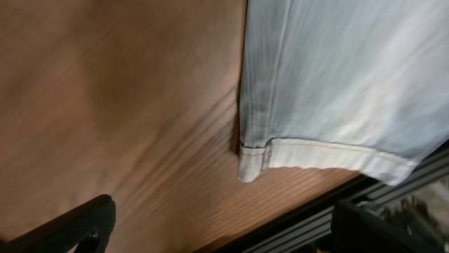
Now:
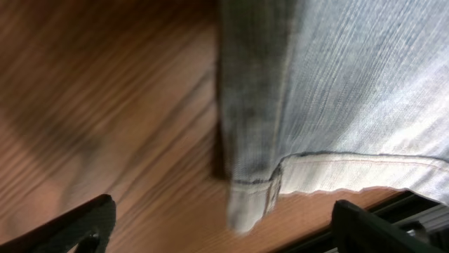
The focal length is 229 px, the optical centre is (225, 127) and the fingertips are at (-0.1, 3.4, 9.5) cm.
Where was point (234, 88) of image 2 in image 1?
[247, 94]
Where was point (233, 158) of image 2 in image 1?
[245, 133]
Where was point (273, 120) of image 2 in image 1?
[266, 111]
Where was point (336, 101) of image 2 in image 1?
[301, 105]
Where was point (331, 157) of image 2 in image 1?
[302, 141]
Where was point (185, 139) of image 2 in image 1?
[218, 123]
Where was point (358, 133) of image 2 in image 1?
[317, 126]
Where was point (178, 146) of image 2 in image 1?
[212, 128]
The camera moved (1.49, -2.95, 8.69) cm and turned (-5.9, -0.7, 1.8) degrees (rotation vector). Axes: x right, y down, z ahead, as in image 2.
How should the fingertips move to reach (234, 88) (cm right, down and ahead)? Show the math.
In image 1: (247, 94)
Lens distortion: small
Corrected for the turn = (247, 94) rotated by (5.9, 0.7, -1.8) degrees = (249, 69)
Shift in y = 69 - 88 = -19 px
Pixels from centre = 69 - 127 = -58 px
Depth = (focal length × move down - pixels from centre × move ahead) / shift = (229 × (-2.95) - (-58) × 8.69) / (-19) = (-675.55 - (-504.02)) / (-19) = -171.53 / (-19) = 9.0 cm
Right of the camera = (x - centre x) × depth / focal length = (234 - 225) × 9.0 / 229 = 0.4 cm
Down from the camera = (y - centre y) × depth / focal length = (88 - 127) × 9.0 / 229 = -1.5 cm
From the fingertips = (right, down, depth) - fingertips = (0.4, -1.5, 9.0) - (-0.1, 3.4, 9.5) = (0.5, -4.9, -0.5) cm
Between the fingers? no
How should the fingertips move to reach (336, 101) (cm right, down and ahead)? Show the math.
In image 1: (301, 105)
Lens distortion: small
Corrected for the turn = (301, 105) rotated by (5.9, 0.7, -1.8) degrees = (304, 78)
Shift in x = 304 - 336 = -32 px
Pixels from centre = 304 - 225 = 79 px
Depth = (focal length × move right - pixels from centre × move ahead) / shift = (229 × 1.49 - 79 × 8.69) / (-32) = (341.21 - 686.51) / (-32) = -345.3 / (-32) = 10.8 cm
Right of the camera = (x - centre x) × depth / focal length = (336 - 225) × 10.8 / 229 = 5.2 cm
Down from the camera = (y - centre y) × depth / focal length = (101 - 127) × 10.8 / 229 = -1.2 cm
From the fingertips = (right, down, depth) - fingertips = (5.2, -1.2, 10.8) - (-0.1, 3.4, 9.5) = (5.3, -4.6, 1.3) cm
Between the fingers? no
